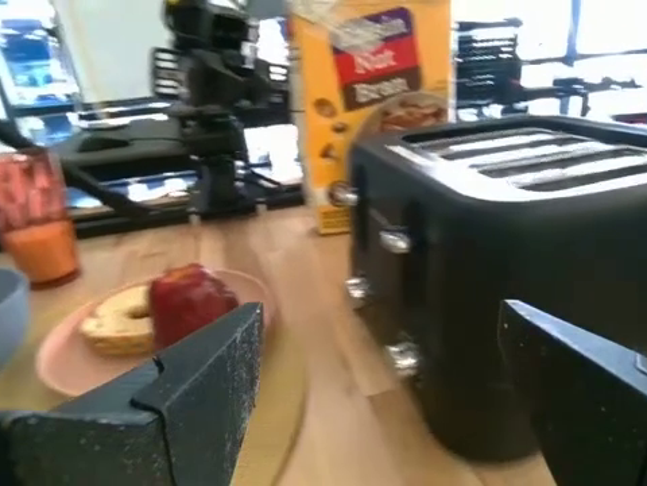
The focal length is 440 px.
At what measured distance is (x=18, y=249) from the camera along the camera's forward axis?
1.716 ft

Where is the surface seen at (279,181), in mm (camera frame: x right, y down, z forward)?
(-78, -111, 802)

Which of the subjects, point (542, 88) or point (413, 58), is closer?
point (413, 58)

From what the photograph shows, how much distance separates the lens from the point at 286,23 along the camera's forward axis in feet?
1.802

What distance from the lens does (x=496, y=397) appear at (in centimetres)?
24.2

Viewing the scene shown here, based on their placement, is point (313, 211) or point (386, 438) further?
point (313, 211)

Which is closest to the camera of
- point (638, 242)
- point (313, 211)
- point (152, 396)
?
point (152, 396)

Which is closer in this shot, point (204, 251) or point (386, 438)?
point (386, 438)

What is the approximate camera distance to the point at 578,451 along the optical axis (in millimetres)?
75

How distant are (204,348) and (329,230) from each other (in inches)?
21.42

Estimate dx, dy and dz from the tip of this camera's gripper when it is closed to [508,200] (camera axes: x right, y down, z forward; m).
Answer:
(0.074, -0.039, 0.100)

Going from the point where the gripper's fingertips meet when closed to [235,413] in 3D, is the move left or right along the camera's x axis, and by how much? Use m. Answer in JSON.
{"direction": "left", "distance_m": 0.033}

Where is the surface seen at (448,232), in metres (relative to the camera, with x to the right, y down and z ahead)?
(0.065, -0.005, 0.227)

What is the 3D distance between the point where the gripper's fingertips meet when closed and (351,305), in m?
0.343

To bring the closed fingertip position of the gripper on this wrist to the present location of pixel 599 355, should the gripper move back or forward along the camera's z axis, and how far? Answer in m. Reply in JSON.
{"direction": "back", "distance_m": 0.036}

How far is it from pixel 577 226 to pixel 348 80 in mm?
416

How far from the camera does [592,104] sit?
3163mm

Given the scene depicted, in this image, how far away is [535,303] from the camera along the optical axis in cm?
21.8

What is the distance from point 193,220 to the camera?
708 millimetres

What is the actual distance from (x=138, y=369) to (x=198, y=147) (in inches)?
25.64

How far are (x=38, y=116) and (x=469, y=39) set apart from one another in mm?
2878

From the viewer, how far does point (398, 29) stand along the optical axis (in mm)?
544

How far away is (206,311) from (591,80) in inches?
136.96

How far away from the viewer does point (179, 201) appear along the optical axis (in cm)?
78.4

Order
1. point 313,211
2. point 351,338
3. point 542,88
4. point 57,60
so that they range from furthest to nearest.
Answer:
point 57,60 > point 542,88 > point 313,211 > point 351,338

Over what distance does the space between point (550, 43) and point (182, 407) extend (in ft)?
13.819

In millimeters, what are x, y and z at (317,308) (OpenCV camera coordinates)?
(-6, 67, 449)
